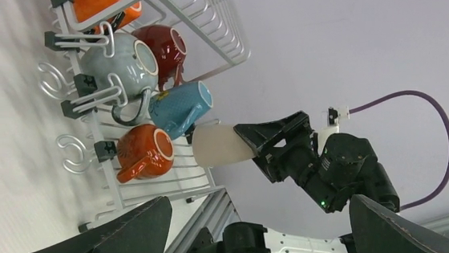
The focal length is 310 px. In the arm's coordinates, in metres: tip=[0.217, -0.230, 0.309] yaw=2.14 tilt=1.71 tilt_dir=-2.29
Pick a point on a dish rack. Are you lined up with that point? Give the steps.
Dish rack: pixel (210, 15)
Spot straight below the gripper: left of the picture
Offset right in the picture ≈ -0.067 m (as if seen from straight overhead; perspective puts the point's pixel right of the landing spot)
Offset up in the picture ≈ 0.416 m
Picture right, in the arm's axes = (cos(yaw), sin(yaw)) = (cos(2.14), sin(2.14)) = (-0.539, 0.842)
Picture up, in the arm's axes = (-sin(yaw), cos(yaw)) = (-0.842, -0.539)
Move = offset right × picture right + offset up × picture up = -0.067 × (-0.539, 0.842) + 0.416 × (-0.842, -0.539) = (-0.314, -0.281) m
New position = tip + move = (0.217, -0.230) + (-0.314, -0.281) = (-0.097, -0.511) m
Length of the move = √((-0.314)² + (-0.281)²) = 0.421 m
Lined up (within 0.02 m)? 0.421 ≥ 0.02, so no
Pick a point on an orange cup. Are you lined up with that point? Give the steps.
Orange cup: pixel (144, 149)
Spot straight below the gripper: left of the picture
Offset right in the picture ≈ 0.032 m
Offset up in the picture ≈ 0.268 m
Picture right, in the arm's axes = (cos(yaw), sin(yaw)) = (cos(2.14), sin(2.14)) = (-0.539, 0.842)
Picture up, in the arm's axes = (-sin(yaw), cos(yaw)) = (-0.842, -0.539)
Move = offset right × picture right + offset up × picture up = 0.032 × (-0.539, 0.842) + 0.268 × (-0.842, -0.539) = (-0.243, -0.118) m
New position = tip + move = (0.217, -0.230) + (-0.243, -0.118) = (-0.026, -0.348) m
Length of the move = √((-0.243)² + (-0.118)²) = 0.270 m
Lined up (within 0.02 m)? 0.270 ≥ 0.02, so no
